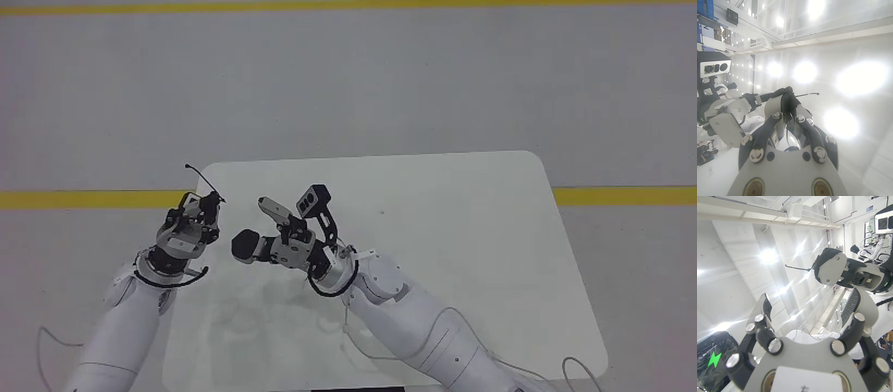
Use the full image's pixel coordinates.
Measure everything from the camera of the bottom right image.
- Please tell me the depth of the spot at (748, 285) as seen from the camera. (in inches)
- 106.8 in.
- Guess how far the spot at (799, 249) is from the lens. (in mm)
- 4140 mm.
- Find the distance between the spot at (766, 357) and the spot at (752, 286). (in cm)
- 301.9 cm.
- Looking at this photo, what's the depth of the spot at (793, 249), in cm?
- 394.6 cm.
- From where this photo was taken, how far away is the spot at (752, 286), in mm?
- 2793 mm.
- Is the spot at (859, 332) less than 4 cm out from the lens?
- No.
